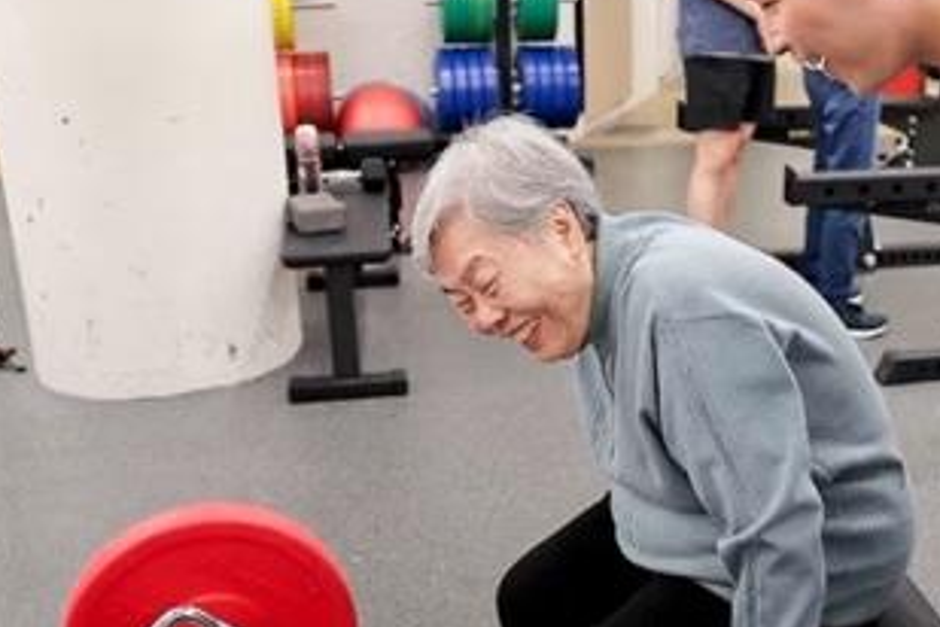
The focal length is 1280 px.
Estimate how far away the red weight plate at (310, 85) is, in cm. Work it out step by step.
Edges: (316, 51), (319, 129)
Actual size: about 32.7 cm
Apparent size = sqrt((319 - 316)^2 + (129 - 51)^2) = 78 px
Distance from the camera = focal length * actual size / apparent size = 1280 * 32.7 / 78 = 536.6 cm
